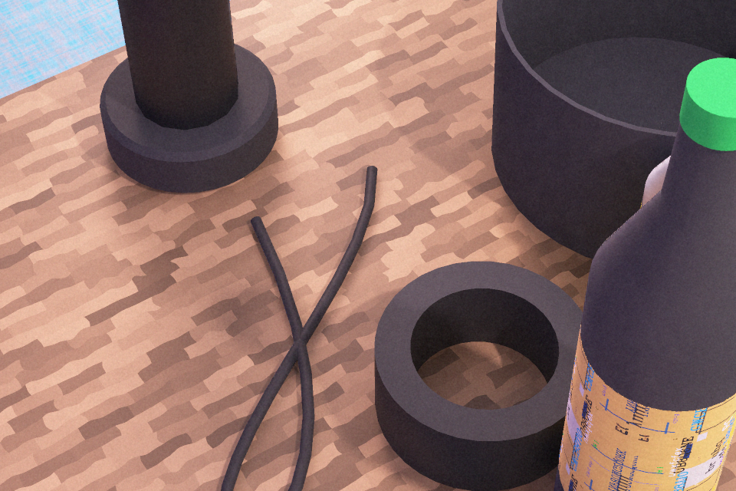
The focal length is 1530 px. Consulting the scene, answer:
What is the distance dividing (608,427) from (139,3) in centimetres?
35.0

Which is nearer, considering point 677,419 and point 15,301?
point 677,419

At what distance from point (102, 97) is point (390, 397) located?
283 millimetres

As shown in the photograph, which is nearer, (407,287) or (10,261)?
(407,287)

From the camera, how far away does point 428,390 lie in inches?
30.16

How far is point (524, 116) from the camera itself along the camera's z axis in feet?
2.76

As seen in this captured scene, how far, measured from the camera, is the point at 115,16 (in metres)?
2.27

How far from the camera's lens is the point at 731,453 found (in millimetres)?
797

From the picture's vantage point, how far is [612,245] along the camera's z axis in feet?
2.04

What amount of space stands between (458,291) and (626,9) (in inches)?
10.53

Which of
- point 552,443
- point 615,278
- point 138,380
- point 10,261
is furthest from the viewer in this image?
point 10,261

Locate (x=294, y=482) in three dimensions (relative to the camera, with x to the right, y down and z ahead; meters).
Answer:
(-0.038, 0.121, 0.782)

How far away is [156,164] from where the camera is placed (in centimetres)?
89.4

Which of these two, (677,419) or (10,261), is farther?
(10,261)

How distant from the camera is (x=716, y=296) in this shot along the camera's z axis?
0.59 metres

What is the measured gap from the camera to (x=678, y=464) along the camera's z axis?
2.194ft

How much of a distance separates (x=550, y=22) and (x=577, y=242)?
0.16 m

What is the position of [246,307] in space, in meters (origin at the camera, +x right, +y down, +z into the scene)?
(-0.068, 0.035, 0.861)

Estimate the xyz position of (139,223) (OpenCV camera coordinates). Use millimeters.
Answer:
(-135, -13, 900)

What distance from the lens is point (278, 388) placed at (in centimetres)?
82.0

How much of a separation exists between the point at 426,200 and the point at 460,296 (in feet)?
0.38

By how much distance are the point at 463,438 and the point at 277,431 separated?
11.2cm

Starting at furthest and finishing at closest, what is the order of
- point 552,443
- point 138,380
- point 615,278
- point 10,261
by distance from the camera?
point 10,261 > point 138,380 > point 552,443 > point 615,278
